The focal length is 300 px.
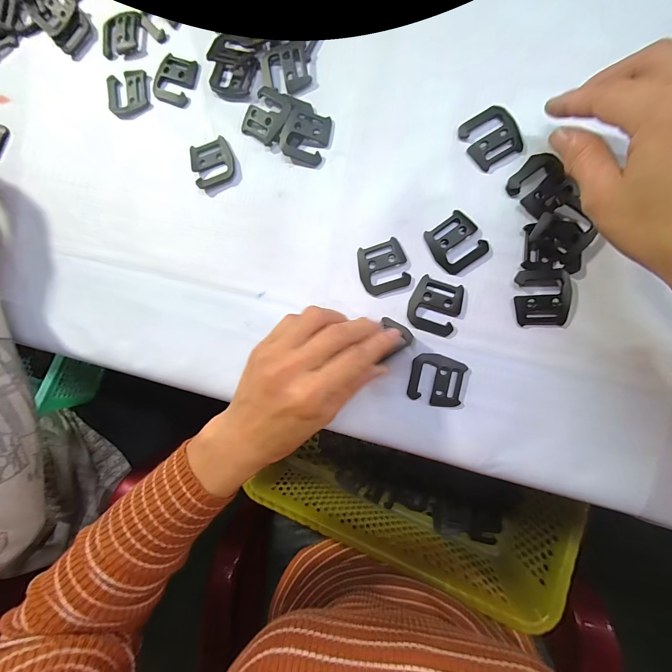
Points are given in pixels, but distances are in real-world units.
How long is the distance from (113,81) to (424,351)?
366mm

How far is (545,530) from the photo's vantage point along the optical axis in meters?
0.33

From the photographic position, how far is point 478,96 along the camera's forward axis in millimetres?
220

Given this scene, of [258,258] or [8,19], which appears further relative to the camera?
[8,19]

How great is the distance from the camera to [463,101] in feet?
0.73

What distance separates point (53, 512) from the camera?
388 mm

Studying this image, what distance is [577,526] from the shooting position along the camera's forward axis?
11.63 inches

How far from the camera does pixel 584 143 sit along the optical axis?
0.558 feet

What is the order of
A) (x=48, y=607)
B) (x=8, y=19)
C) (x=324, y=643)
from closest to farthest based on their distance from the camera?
(x=324, y=643)
(x=48, y=607)
(x=8, y=19)

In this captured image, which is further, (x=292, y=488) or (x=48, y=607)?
(x=292, y=488)

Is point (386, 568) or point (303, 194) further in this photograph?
point (386, 568)

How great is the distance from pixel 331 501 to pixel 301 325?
0.939 ft

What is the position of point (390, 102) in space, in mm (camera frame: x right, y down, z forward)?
(42, -180, 231)

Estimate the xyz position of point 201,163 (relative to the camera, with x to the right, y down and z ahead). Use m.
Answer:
(-0.116, -0.148, 0.258)

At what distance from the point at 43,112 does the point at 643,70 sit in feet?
1.54

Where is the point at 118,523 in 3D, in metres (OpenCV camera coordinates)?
(-0.152, 0.131, 0.210)

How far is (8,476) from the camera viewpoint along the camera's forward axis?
241mm

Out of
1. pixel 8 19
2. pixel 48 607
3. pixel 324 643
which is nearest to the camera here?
pixel 324 643

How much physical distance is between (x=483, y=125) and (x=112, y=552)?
40.0 centimetres

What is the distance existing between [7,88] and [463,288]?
478mm

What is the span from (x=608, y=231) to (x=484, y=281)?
0.07 meters

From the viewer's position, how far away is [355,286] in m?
0.24

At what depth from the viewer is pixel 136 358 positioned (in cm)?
26.8
